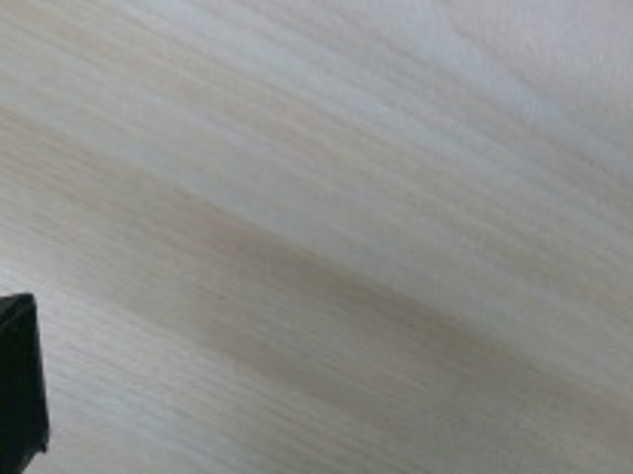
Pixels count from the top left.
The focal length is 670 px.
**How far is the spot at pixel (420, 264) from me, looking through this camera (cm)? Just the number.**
13.8

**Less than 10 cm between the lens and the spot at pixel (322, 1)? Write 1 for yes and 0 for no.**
0

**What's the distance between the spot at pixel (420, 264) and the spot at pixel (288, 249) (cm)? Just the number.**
2.7

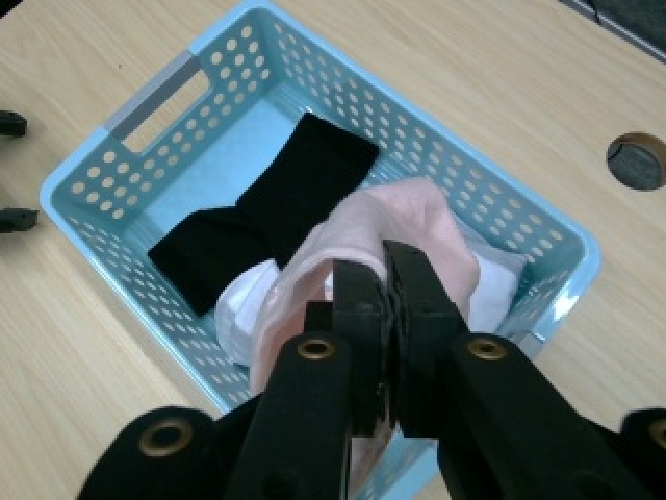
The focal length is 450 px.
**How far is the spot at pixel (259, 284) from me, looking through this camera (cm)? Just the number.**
33.7

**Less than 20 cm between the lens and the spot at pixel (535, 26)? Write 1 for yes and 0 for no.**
0

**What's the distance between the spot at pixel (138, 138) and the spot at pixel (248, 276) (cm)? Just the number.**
17.4

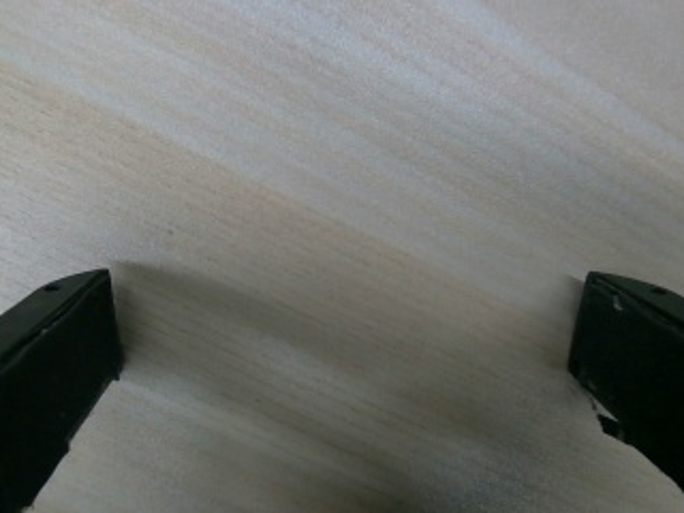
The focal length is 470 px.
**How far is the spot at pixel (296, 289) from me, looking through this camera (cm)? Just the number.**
9.6

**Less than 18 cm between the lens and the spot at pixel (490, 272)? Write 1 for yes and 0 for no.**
1

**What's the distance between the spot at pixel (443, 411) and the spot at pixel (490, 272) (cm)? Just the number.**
3.2

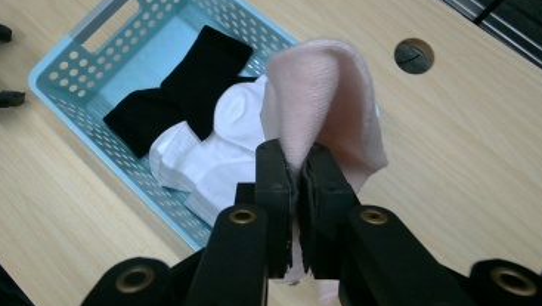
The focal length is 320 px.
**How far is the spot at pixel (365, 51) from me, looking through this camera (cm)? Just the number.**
40.3

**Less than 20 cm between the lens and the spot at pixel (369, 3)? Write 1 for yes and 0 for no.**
0

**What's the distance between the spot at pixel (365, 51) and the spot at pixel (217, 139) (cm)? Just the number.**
21.5

